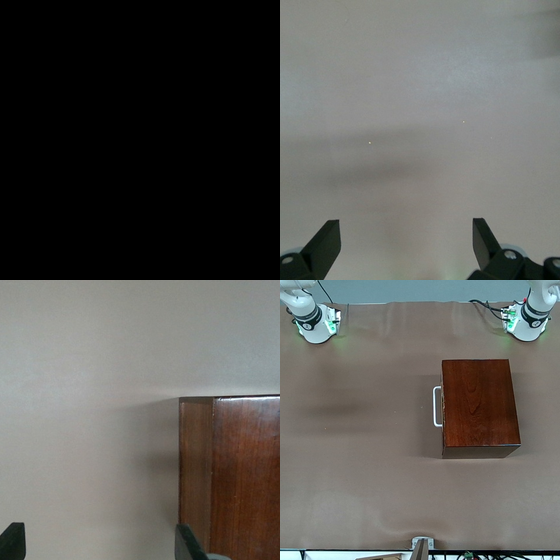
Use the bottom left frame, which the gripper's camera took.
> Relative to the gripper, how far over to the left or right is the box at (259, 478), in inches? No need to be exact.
Right by 9 inches.
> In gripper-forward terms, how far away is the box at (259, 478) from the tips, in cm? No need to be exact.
About 22 centimetres.
